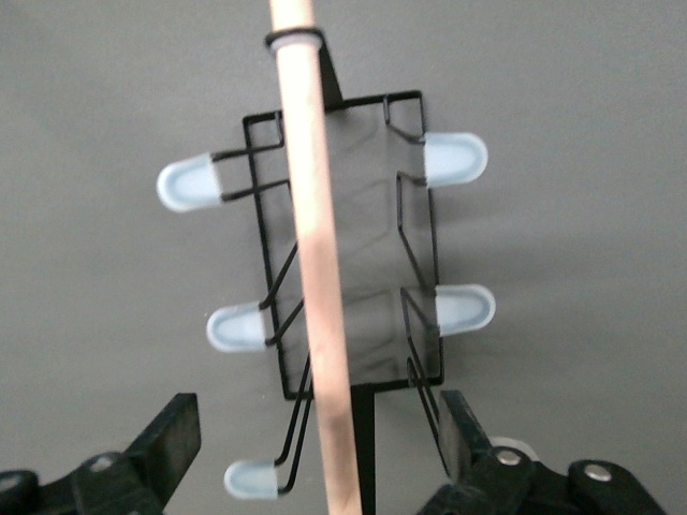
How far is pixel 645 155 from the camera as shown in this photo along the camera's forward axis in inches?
11.77

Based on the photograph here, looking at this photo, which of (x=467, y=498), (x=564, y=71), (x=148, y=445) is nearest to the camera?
(x=467, y=498)

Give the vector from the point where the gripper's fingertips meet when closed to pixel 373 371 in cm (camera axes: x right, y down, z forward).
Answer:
(3.2, 2.7, 17.5)

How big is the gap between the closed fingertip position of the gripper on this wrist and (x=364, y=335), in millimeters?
171

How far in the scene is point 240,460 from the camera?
0.360 m

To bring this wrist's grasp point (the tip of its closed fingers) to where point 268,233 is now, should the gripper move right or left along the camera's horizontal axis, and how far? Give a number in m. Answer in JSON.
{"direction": "left", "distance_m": 0.049}

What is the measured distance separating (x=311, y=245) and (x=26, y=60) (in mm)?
307

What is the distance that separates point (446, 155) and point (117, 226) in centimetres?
27.1

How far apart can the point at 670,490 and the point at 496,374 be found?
0.186m

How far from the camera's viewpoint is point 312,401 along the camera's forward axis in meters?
0.345

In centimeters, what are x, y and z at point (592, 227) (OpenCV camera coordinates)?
(18.4, -2.6, 31.1)

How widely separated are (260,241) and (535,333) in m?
0.228

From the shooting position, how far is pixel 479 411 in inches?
13.55

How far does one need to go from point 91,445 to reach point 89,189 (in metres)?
0.223

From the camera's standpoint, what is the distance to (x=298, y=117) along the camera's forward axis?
13.5 cm

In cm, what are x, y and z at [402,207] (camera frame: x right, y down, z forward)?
(4.1, -4.1, 31.3)

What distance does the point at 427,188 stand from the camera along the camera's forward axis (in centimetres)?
30.7

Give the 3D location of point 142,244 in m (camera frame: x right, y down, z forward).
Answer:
(-0.161, -0.014, 0.325)

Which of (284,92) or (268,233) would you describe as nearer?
(284,92)

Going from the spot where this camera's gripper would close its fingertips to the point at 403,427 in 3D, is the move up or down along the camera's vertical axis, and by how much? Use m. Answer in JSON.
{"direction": "down", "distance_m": 0.077}

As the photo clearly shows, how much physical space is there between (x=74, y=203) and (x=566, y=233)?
0.378m

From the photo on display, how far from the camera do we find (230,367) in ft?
1.126

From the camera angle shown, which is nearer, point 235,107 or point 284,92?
point 284,92

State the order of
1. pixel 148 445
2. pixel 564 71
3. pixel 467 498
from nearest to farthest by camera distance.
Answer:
pixel 467 498, pixel 148 445, pixel 564 71

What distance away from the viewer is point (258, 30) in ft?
0.957

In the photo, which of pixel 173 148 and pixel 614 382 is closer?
pixel 173 148

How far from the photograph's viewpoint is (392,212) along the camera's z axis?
31.4 cm
